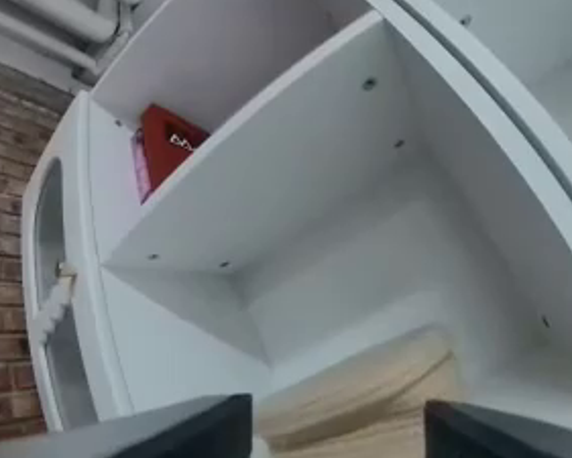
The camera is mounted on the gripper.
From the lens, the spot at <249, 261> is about 52 cm away.
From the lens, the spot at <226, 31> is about 47 cm away.
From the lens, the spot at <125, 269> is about 38 cm away.
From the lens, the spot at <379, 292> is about 41 cm away.
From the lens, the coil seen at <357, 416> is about 20 cm away.
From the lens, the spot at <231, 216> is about 38 cm away.
